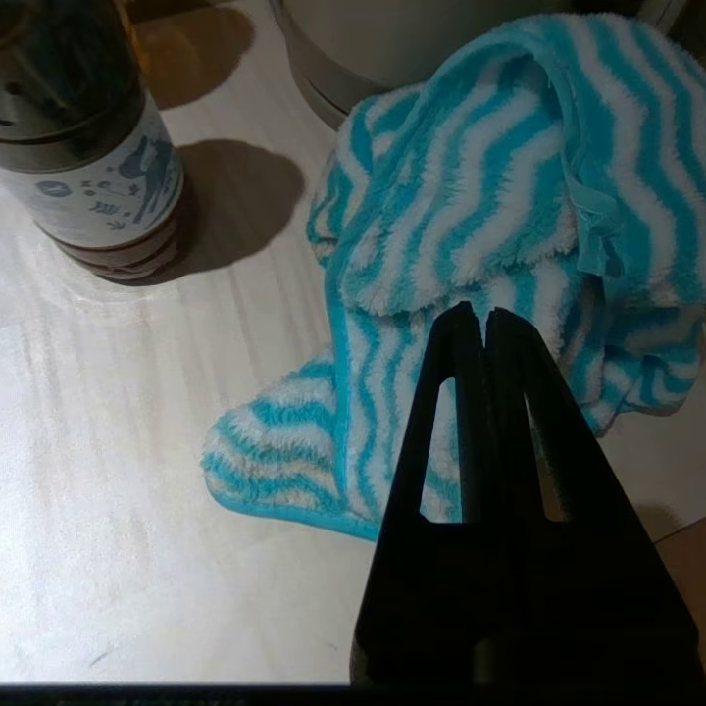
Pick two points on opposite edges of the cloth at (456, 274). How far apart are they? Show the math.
True size ≈ 18.6 cm
Endpoints: (310, 212), (694, 377)
Apparent size = √((694 - 310)² + (377 - 212)²) = 418 px
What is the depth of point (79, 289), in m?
0.30
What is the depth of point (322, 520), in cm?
27.8
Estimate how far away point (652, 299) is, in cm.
20.5
